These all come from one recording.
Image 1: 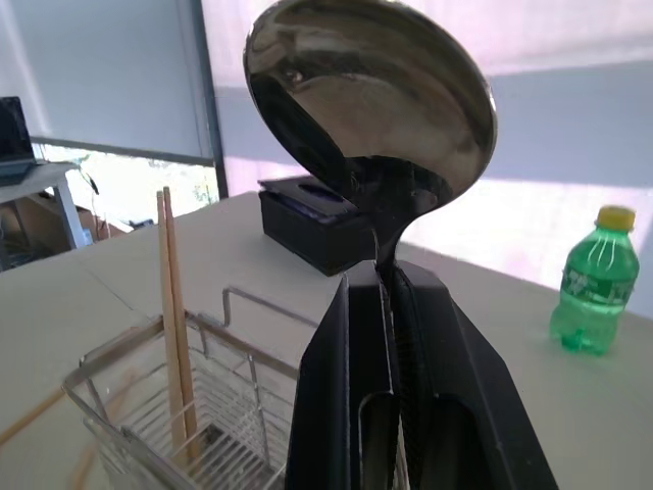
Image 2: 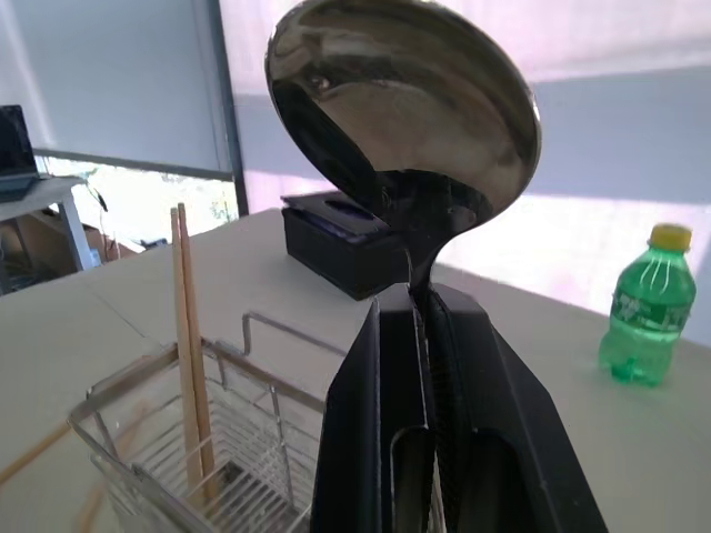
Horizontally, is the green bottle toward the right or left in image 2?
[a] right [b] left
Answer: [a]
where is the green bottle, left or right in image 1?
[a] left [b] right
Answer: [b]
